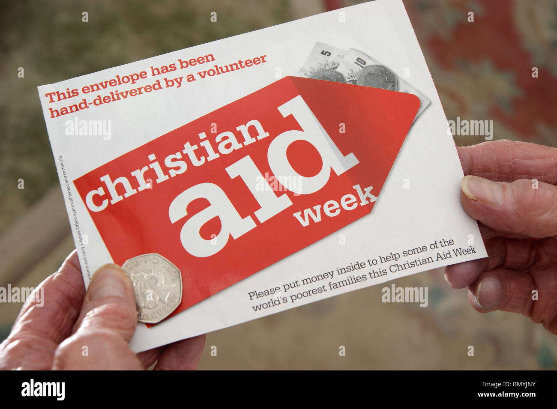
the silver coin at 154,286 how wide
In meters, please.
Approx. 0.027 meters
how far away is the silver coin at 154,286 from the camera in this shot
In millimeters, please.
Approx. 210 millimeters
